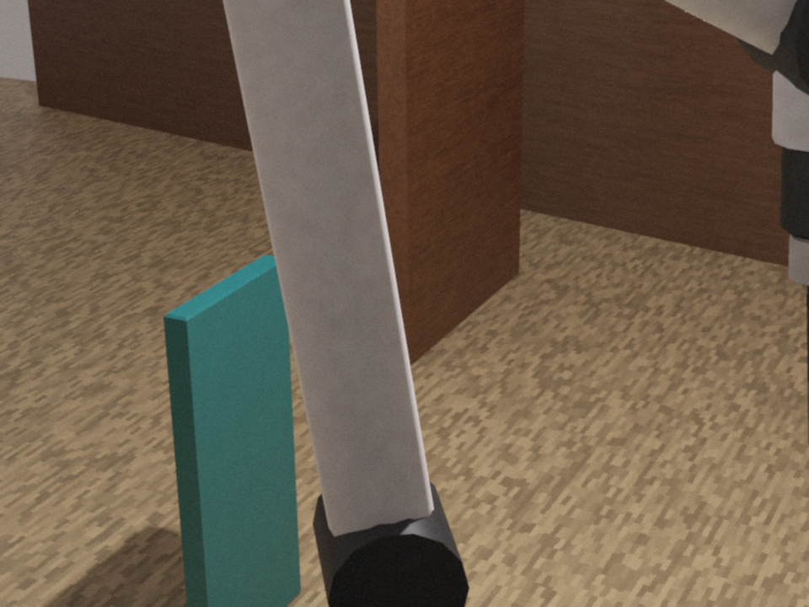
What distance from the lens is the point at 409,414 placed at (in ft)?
2.838

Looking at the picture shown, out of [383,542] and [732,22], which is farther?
[383,542]

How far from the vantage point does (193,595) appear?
8.059 feet

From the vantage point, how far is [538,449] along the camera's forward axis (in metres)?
3.275

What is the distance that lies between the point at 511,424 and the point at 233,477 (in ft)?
3.543

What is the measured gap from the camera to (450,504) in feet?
10.019

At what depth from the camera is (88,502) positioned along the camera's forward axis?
3.081 meters

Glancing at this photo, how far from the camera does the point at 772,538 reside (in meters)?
2.916

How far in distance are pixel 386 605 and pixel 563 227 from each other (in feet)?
12.641

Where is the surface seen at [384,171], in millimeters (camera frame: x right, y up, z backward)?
(-48, 321, -3516)

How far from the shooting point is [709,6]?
80.2cm

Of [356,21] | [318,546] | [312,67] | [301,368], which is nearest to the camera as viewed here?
[312,67]

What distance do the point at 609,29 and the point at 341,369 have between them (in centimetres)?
376.4

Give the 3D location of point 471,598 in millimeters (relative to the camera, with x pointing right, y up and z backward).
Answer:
(126, -557, -2729)

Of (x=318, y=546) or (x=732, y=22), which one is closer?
(x=732, y=22)

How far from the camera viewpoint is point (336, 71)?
77.1 centimetres

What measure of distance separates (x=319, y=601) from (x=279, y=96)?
2.072 metres

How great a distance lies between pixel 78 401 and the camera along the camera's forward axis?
11.583 ft

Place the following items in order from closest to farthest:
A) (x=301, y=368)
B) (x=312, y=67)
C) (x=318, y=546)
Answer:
(x=312, y=67)
(x=301, y=368)
(x=318, y=546)

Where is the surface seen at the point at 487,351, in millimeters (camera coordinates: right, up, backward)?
(217, -124, -3780)

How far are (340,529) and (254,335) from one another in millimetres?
1574

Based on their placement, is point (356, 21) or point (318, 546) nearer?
point (318, 546)
